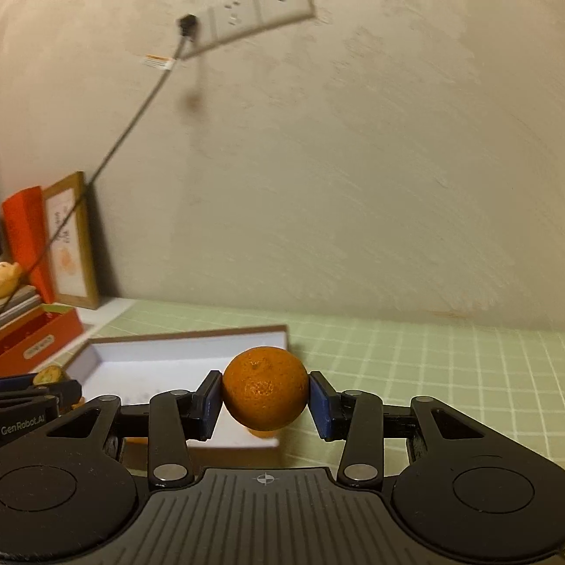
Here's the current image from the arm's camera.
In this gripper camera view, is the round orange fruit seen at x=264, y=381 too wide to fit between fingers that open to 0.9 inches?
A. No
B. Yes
B.
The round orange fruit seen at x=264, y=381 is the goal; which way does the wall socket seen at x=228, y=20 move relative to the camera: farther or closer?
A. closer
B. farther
A.
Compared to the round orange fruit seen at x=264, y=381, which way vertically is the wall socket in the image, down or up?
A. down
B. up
B.
